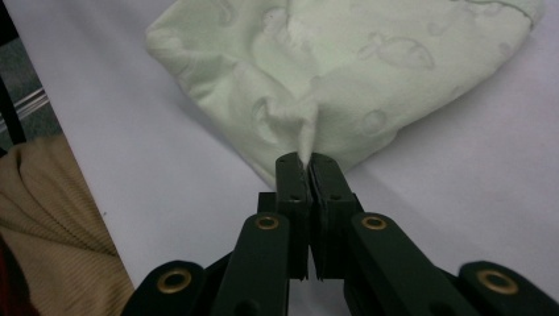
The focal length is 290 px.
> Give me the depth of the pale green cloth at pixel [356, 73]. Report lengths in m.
around 0.109 meters
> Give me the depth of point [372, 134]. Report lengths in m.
around 0.100 meters
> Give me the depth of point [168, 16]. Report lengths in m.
around 0.119 meters
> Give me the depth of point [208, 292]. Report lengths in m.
around 0.057 meters
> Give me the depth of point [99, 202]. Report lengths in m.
around 0.126 meters
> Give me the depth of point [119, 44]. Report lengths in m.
around 0.172 meters
